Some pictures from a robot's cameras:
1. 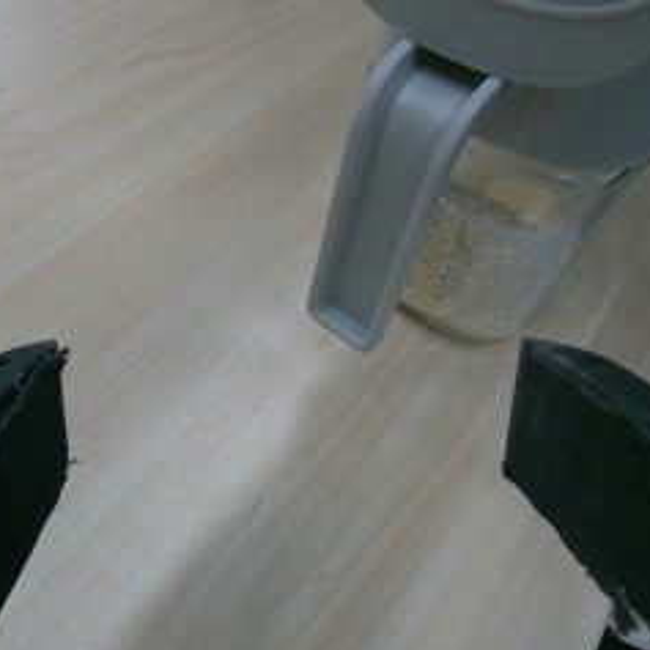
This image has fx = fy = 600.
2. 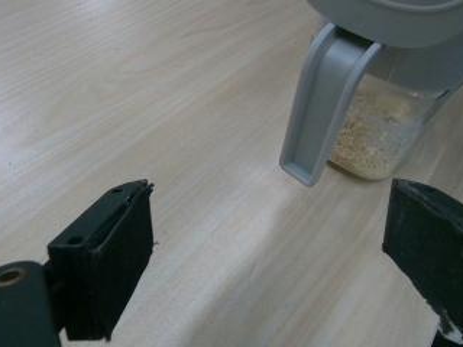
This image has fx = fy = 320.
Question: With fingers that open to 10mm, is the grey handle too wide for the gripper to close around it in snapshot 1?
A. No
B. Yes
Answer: B.

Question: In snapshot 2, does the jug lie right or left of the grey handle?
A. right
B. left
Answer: A.

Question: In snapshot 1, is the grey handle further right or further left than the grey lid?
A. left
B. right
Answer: A.

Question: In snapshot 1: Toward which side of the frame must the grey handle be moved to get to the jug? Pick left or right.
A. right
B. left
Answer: A.

